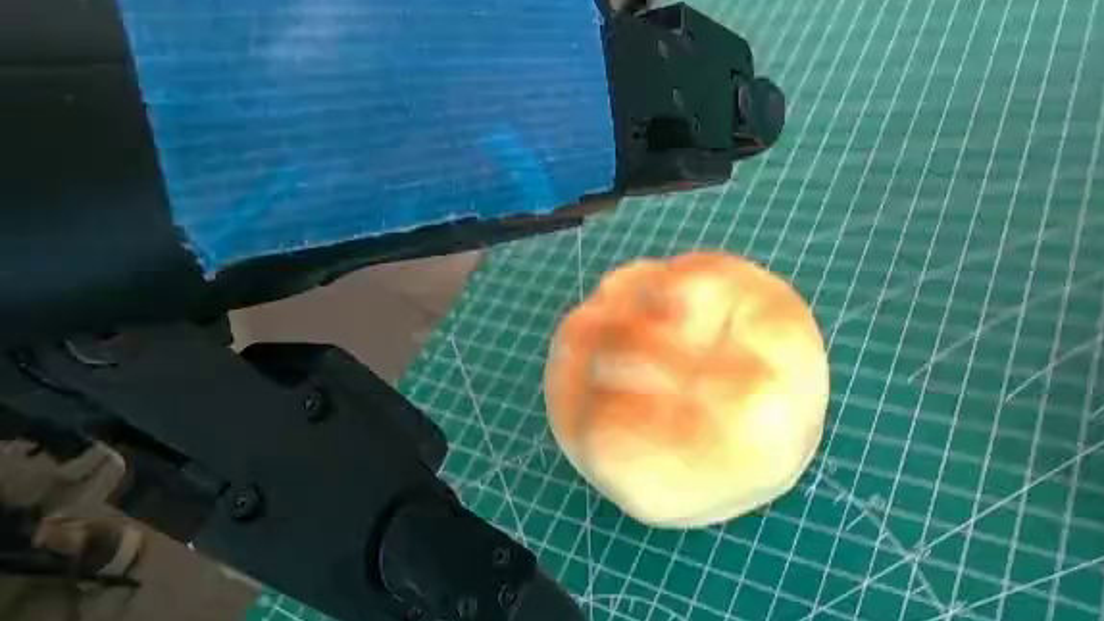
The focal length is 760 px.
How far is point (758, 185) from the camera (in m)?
0.276
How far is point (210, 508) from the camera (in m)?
0.075
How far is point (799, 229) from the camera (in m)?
0.257
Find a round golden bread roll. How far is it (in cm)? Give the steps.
Pixel: (685, 385)
Edge pixels: (549, 411), (828, 369)
Span in the image = sqrt((828 - 549)**2 + (411 - 369)**2) = 282 px
Real span ~ 7.3 cm
Distance = focal length * real span / span in the image = 760 * 7.3 / 282 = 19.7 cm
